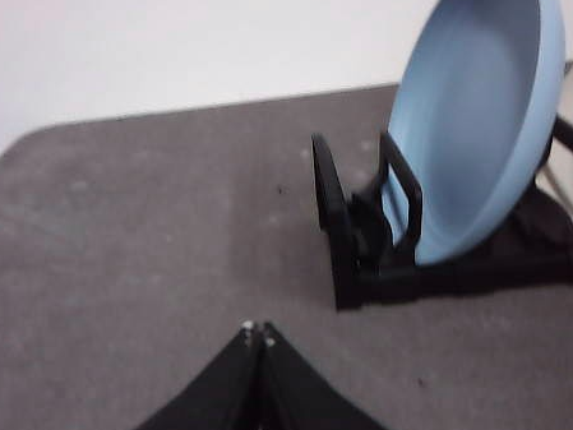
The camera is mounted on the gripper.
Which is farther away in this picture, the point at (297, 240) or the point at (323, 171)?
Answer: the point at (297, 240)
Need depth of the point at (128, 292) from the camera. Report lengths in inches.
Answer: 16 inches
From where this photo was taken, how far away is the point at (133, 232)? Report lengths in inches.
Answer: 19 inches
Find the depth of the point at (437, 306). Report lengths in inches.
Answer: 15 inches
How far is the point at (514, 44) from where the picture was taken? Report lengths in inches.
Answer: 14 inches
How far are the point at (514, 44) and the point at (437, 306) from each other? Report lengths in inches.
Answer: 7 inches
Compute the norm of the vector from the point at (297, 240) to the point at (548, 181). Report lengths in inches.
Answer: 8 inches
